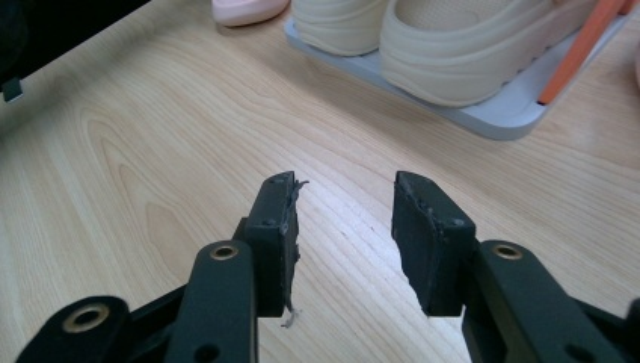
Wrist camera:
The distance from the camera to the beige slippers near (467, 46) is 18.2 centimetres.
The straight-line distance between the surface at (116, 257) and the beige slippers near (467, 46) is 26.1 centimetres.
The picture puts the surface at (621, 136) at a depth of 19.4 centimetres.
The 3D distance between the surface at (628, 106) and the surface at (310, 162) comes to 20.6 centimetres.
